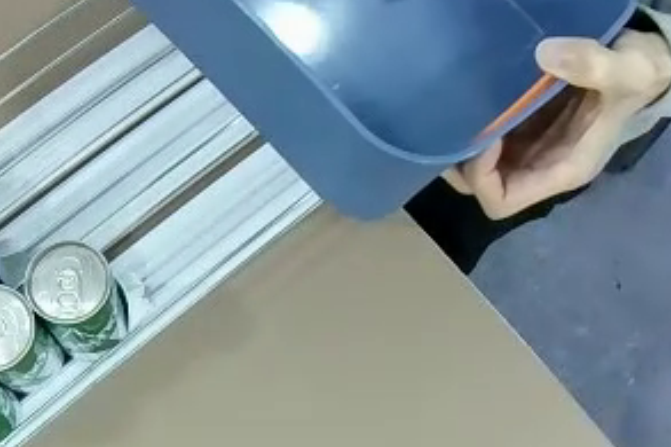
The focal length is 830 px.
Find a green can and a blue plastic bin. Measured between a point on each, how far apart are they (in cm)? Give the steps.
Green can: at (72, 287), depth ≈ 48.1 cm
Blue plastic bin: at (379, 67), depth ≈ 44.0 cm
Offset in the image plane ≈ 21.4 cm
Depth offset = 48.1 − 44.0 = 4.1 cm
Distance = √(offset in the image plane² + depth offset²) = √(21.4² + 4.1²) = 21.8 cm
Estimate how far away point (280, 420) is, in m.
0.610
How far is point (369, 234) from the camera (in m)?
0.643
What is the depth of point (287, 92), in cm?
36.6
